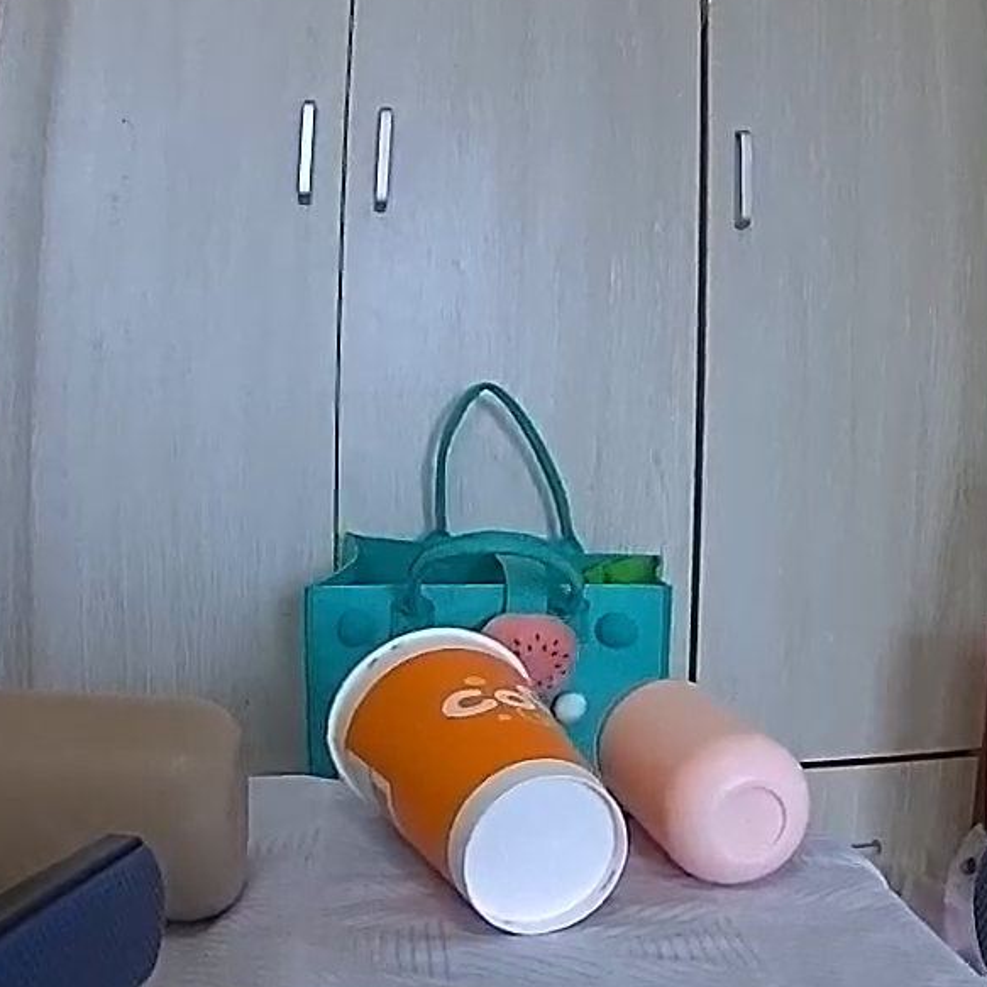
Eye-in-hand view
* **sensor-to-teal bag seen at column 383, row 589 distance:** 0.997 m
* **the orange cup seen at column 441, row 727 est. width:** 0.068 m
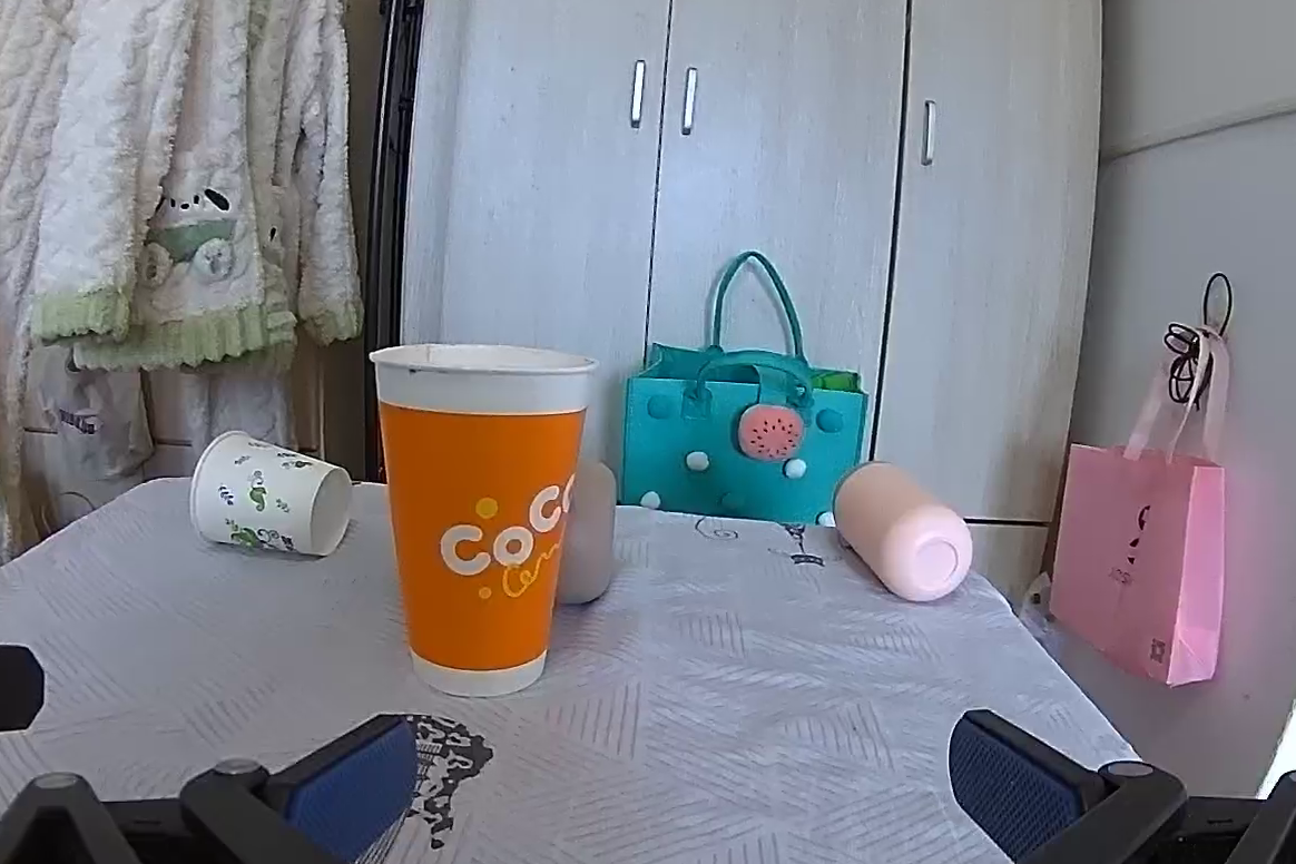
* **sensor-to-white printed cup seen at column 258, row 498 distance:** 0.424 m
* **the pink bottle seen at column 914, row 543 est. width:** 0.055 m
